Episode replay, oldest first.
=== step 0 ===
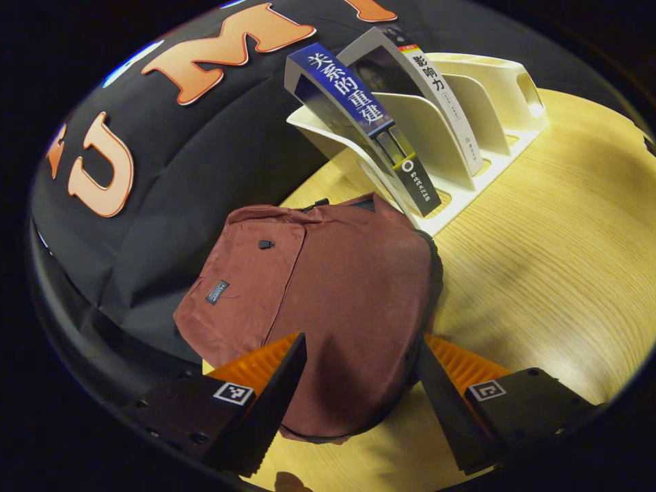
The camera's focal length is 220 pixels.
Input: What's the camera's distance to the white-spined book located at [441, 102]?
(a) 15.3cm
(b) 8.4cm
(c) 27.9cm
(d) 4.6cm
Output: a
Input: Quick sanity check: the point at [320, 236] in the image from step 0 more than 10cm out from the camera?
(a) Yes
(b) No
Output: a
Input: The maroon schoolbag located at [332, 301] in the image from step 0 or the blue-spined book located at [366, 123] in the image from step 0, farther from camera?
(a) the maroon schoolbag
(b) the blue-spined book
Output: a
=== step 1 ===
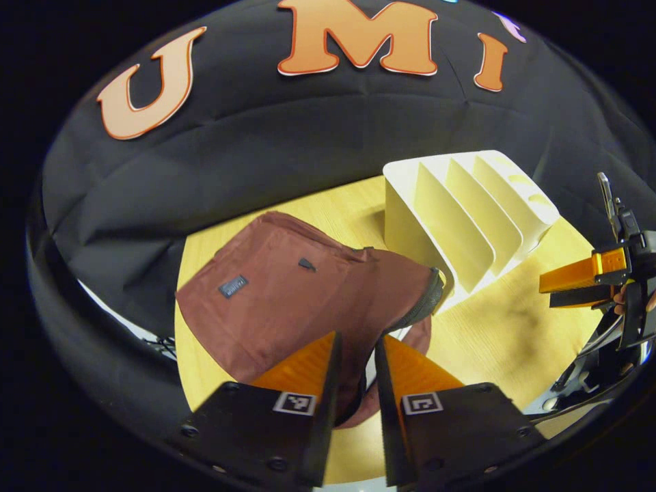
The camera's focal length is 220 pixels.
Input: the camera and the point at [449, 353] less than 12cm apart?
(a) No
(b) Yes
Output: a
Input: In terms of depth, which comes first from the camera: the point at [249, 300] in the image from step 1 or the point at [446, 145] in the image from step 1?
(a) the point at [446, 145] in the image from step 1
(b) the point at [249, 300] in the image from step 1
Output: b
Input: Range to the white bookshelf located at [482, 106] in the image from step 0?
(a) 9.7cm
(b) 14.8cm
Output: b
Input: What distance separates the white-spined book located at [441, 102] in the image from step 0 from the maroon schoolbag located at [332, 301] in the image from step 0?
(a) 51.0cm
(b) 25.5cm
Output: b
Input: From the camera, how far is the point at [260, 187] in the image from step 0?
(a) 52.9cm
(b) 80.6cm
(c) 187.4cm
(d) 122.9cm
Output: a
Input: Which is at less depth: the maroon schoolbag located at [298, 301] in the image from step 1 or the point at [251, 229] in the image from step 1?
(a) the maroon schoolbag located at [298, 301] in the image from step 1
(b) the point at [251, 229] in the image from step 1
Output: a
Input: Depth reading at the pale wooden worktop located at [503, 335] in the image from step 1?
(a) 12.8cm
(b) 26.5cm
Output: b
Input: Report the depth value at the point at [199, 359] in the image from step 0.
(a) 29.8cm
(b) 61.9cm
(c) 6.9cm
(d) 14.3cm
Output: b
